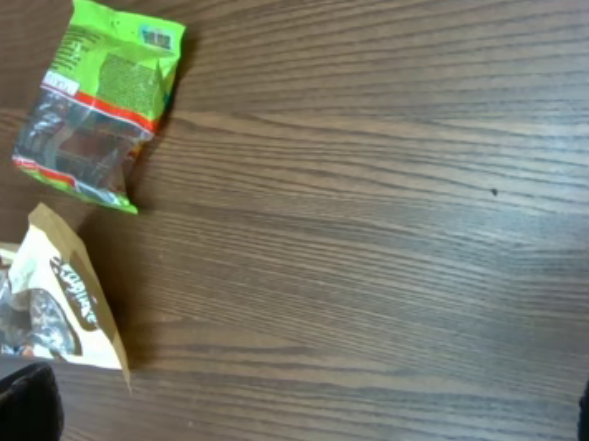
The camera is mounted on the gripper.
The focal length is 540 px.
the surface at (486,252) distance from lens ... 33.2 cm.
the surface at (228,372) observed depth ... 41.9 cm.
the surface at (530,85) z distance from camera ... 31.9 cm.
the surface at (88,438) distance from viewpoint ... 48.5 cm.
depth to the surface at (238,339) ... 41.4 cm.
camera-to-surface at (107,342) distance ... 42.2 cm.
depth to the surface at (88,392) ... 48.5 cm.
